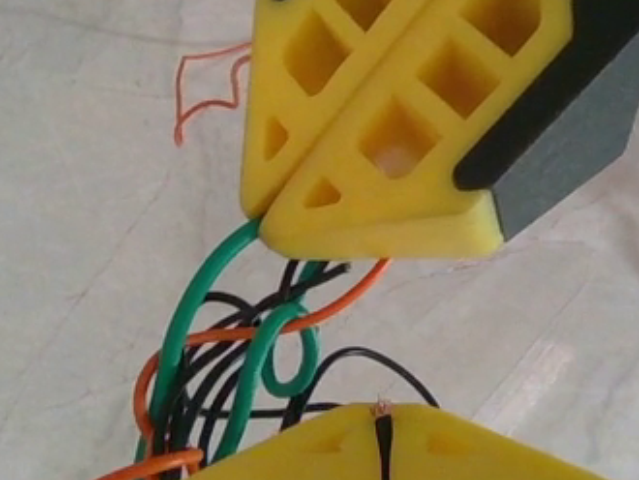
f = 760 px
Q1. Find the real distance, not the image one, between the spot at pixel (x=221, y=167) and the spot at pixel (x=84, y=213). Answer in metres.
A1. roughly 0.061 metres

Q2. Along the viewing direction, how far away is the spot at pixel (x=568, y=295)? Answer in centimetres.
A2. 37.0 centimetres from the camera.

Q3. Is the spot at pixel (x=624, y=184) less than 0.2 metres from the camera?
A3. No.

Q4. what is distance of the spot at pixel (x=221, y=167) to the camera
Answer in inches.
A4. About 13.5 inches from the camera.

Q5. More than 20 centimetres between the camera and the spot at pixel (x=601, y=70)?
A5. No.

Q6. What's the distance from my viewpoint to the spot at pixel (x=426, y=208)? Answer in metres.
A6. Approximately 0.105 metres.

